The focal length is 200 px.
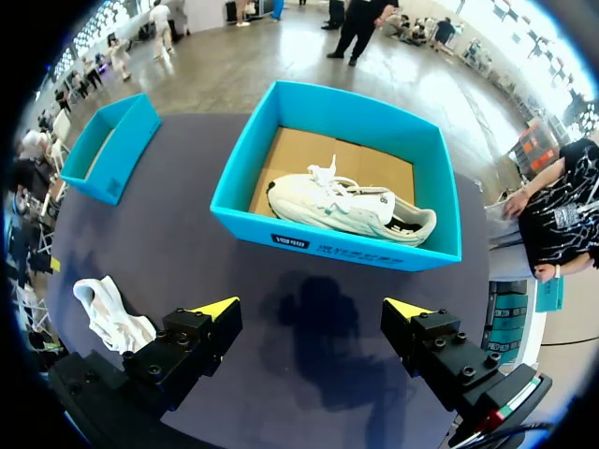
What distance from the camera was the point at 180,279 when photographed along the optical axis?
0.318m

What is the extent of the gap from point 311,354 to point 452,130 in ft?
8.948

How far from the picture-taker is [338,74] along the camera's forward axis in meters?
1.786

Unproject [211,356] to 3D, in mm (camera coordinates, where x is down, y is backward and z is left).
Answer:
(57, -67, 46)

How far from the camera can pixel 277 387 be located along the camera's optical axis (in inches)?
11.05

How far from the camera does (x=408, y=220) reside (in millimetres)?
339

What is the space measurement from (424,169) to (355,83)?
6.759 feet

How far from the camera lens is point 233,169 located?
10.05 inches

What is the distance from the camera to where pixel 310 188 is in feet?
1.024

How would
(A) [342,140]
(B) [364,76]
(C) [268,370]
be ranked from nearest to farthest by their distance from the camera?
(C) [268,370] → (A) [342,140] → (B) [364,76]

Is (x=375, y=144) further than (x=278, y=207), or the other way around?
(x=375, y=144)

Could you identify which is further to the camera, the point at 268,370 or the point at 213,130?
the point at 213,130

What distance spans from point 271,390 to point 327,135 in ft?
1.859

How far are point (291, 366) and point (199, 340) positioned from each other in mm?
314

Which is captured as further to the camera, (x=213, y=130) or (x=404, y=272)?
(x=213, y=130)

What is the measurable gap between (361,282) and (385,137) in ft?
1.066

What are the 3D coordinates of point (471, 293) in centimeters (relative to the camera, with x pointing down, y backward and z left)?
(16.5, -37.2, -41.4)

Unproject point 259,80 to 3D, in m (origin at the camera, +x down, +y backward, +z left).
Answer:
(-1.597, -1.611, 0.568)

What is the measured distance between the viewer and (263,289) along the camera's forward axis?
1.099 feet

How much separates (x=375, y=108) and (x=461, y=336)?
0.409 metres

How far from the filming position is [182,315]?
6.9cm

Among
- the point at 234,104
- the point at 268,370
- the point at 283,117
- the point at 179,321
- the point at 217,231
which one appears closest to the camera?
the point at 179,321

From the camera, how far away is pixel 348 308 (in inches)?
13.42
